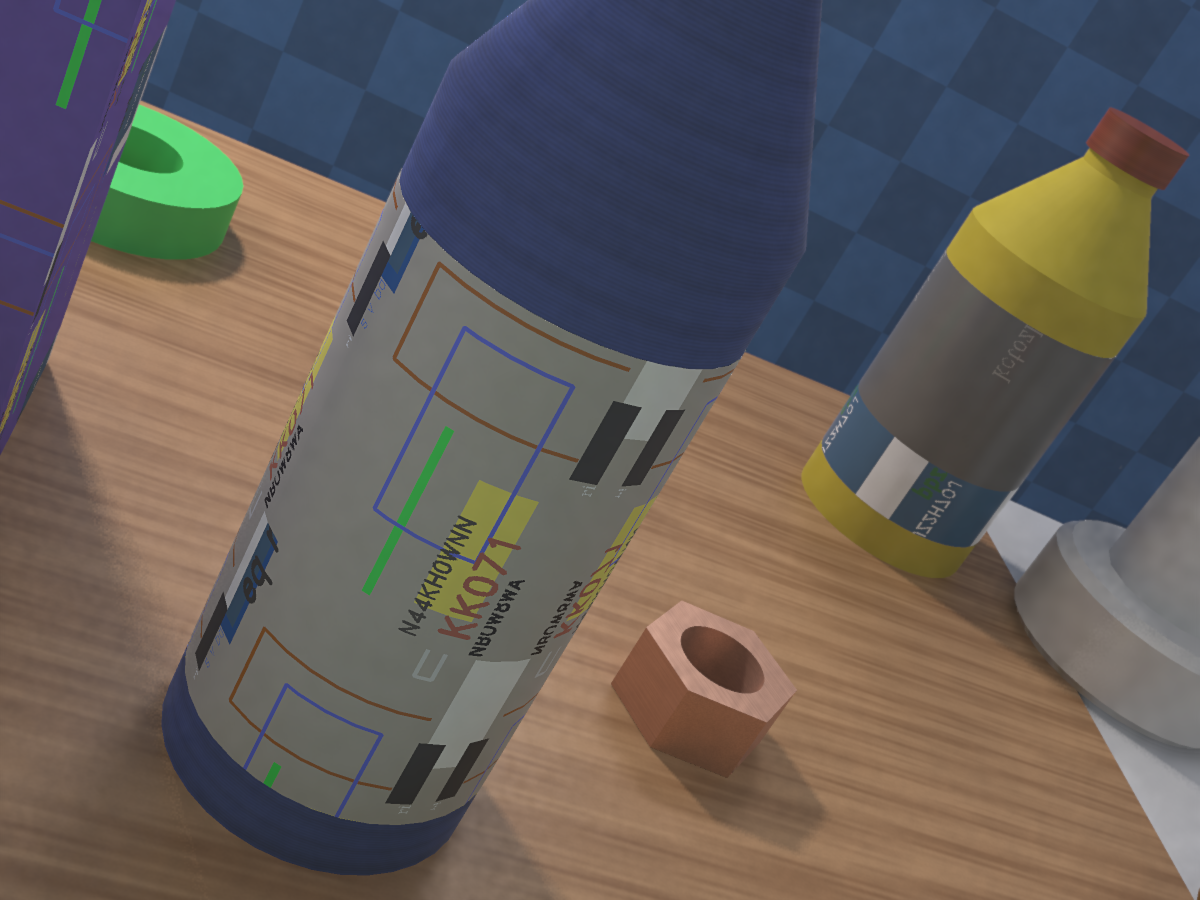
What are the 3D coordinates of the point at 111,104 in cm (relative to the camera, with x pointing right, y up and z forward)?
(-9.2, 6.5, 27.7)

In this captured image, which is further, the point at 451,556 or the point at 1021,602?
the point at 1021,602

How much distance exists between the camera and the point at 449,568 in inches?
9.90

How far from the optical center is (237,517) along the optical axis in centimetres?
36.7

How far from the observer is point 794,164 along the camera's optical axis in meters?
0.23

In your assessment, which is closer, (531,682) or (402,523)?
(402,523)

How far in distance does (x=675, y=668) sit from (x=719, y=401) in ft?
0.73

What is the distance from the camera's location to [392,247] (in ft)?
0.80

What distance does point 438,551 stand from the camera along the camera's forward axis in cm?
25.0

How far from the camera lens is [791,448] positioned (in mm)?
569

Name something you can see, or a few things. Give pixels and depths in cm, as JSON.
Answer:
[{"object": "bottle", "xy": [995, 354], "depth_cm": 48.7}]

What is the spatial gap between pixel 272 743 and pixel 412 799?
0.095ft

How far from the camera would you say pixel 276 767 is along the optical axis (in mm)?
275

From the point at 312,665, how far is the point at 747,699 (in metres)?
0.14

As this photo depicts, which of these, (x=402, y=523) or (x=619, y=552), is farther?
(x=619, y=552)

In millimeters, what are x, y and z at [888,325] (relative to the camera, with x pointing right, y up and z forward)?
(180, 78, 916)

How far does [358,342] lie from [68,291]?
0.463ft

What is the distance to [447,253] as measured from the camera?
0.764 ft
